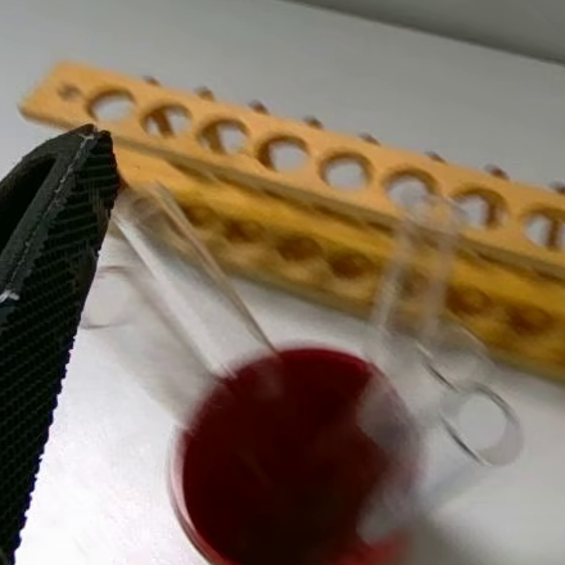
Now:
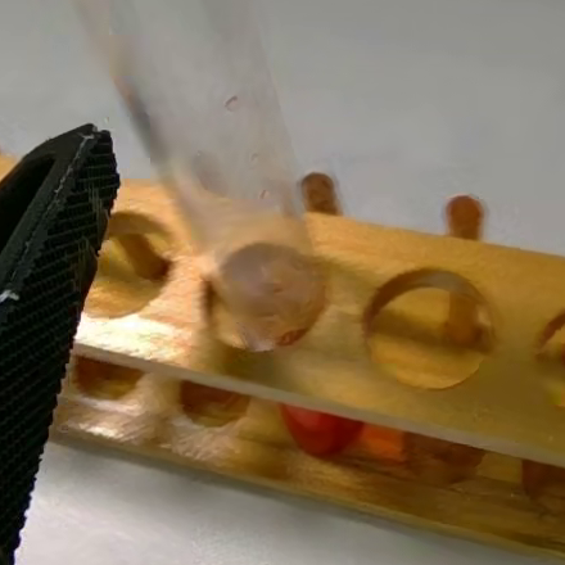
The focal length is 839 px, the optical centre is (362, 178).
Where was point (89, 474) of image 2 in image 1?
[513, 383]
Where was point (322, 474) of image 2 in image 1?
out of view
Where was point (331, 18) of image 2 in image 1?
out of view
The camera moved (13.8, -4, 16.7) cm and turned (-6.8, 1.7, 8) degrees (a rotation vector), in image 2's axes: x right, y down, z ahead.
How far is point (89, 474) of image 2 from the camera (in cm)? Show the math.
Match in image 1: (513, 383)
Lens distortion: small
With the camera's turn undone = (513, 383) rotated by (6.8, -1.7, -8) degrees = (504, 259)
Shift in x = 504 − 89 = 415 px
Pixels from centre = 504 − 362 = 142 px
Depth = (focal length × move right − pixels from centre × move ahead) / shift = (839 × 13.8 − 142 × 16.7) / 415 = (11578.2 − 2371.4) / 415 = 9206.8 / 415 = 22.2 cm
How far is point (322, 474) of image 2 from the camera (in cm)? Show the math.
Match in image 1: out of view, so can't triangulate
Depth ≈ 20.3 cm
